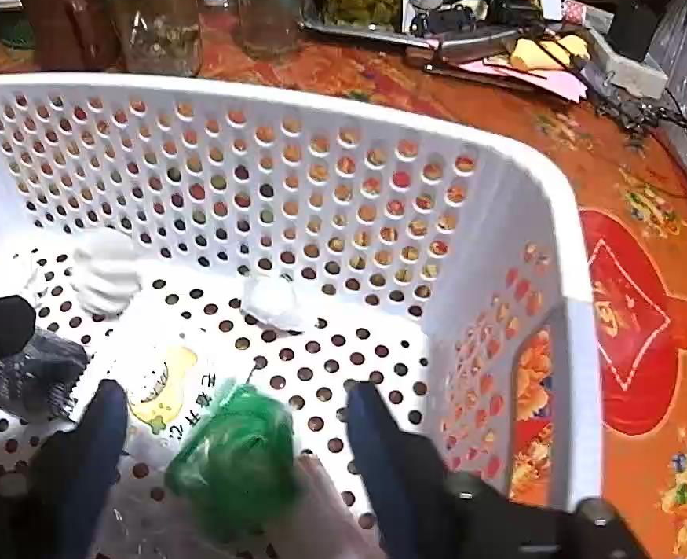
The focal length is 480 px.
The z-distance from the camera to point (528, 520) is 3 in.
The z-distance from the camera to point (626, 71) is 18 in.
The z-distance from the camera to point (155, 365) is 8 in.
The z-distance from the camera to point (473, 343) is 8 in.
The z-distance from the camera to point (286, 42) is 16 in.
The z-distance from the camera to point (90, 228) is 10 in.
